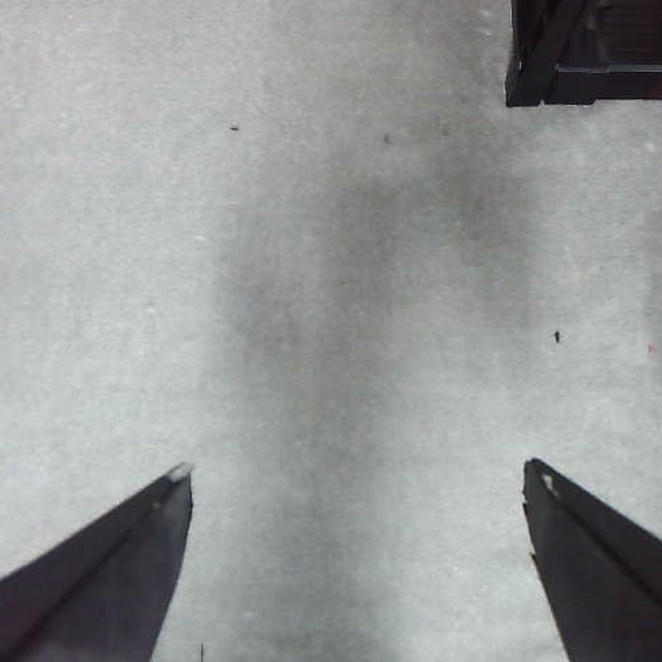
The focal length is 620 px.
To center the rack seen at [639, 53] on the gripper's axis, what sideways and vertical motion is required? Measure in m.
Move 0.136 m right and 0.091 m up.
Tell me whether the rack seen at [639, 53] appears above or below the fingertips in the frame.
The rack seen at [639, 53] appears above the fingertips in the frame.
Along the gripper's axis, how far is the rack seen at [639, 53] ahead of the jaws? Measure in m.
0.233 m forward.
